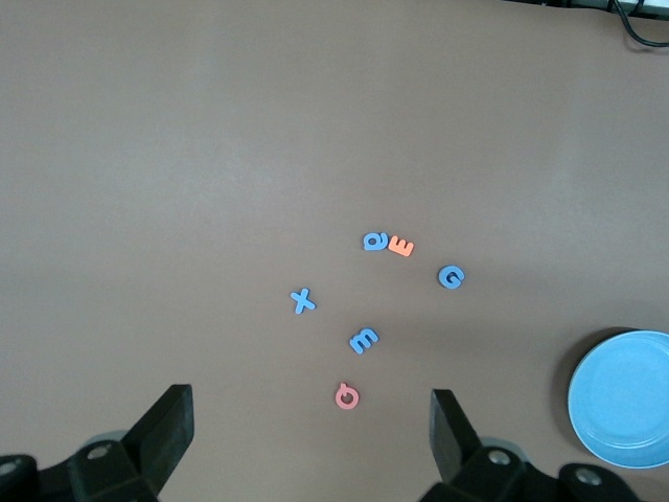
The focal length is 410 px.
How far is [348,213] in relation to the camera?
1.867 feet

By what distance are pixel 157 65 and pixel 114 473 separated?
593mm

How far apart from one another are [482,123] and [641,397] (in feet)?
1.486

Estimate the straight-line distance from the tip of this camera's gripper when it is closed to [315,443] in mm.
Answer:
483

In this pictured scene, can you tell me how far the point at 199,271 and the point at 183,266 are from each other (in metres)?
0.024

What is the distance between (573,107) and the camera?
553mm

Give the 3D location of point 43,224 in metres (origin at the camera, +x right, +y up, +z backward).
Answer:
(-0.423, 0.045, -0.577)

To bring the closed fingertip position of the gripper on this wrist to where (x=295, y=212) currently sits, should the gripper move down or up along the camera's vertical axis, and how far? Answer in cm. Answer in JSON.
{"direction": "up", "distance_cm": 12.2}

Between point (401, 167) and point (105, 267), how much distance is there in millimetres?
447

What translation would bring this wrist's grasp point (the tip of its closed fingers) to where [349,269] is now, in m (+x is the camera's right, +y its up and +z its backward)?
(0.027, 0.043, -0.411)

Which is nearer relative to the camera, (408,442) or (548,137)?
(548,137)

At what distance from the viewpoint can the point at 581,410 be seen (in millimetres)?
577

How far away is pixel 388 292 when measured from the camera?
0.577 meters

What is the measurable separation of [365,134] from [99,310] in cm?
45.8

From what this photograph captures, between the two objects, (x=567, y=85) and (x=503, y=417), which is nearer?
(x=567, y=85)

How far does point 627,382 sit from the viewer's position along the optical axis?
1.886 ft

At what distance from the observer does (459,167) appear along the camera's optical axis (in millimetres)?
562

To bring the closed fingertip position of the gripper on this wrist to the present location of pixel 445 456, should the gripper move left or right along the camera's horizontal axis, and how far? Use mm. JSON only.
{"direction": "right", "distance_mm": 45}

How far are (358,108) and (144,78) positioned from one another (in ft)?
0.983

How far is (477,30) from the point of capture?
0.547 m

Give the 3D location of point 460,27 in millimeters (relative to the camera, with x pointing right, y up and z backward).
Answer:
(167, 310, -547)

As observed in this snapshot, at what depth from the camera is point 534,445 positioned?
59.1 centimetres

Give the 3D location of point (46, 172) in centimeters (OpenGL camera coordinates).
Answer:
(-41.5, 11.9, -57.1)

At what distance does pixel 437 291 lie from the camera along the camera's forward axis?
575 mm
